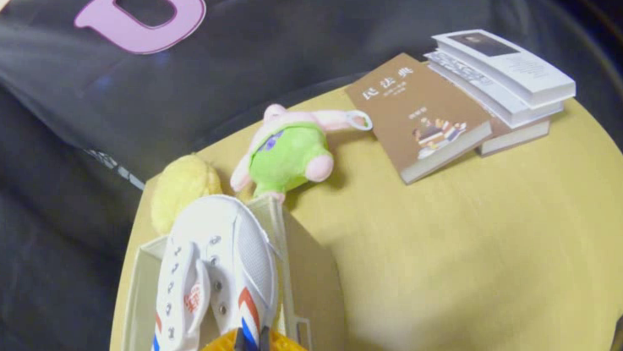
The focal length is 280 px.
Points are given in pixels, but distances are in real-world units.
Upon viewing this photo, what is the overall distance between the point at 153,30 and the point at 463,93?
2.231ft

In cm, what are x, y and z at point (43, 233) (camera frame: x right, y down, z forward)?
(-67.8, 13.2, 44.8)

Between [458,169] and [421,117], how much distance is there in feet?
0.339

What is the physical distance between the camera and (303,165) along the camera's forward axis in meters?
0.401

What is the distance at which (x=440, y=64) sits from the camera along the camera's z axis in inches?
18.26

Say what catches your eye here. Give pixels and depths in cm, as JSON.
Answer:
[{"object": "yellow plush ball", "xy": [183, 186], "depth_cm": 46.7}, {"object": "yellow table", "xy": [469, 266], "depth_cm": 29.4}, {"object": "storage box", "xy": [135, 309], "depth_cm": 22.5}, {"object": "brown book", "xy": [418, 118], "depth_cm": 40.6}]

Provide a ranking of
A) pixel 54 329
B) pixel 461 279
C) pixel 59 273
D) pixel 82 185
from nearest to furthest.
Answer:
pixel 461 279 < pixel 54 329 < pixel 59 273 < pixel 82 185

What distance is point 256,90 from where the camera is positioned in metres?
0.718

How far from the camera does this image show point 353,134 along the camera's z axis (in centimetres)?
50.6

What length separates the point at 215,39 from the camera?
0.589 m

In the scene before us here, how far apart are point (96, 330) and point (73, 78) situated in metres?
0.817

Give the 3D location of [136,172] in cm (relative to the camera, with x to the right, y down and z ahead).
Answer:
(-57.4, -3.6, 79.7)

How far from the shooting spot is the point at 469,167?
1.238 ft

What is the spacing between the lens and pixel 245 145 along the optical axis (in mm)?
623

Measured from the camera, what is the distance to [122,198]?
0.768 m

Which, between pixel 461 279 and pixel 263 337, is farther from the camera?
pixel 461 279

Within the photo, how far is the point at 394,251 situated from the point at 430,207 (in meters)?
0.089

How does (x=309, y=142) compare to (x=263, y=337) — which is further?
(x=309, y=142)
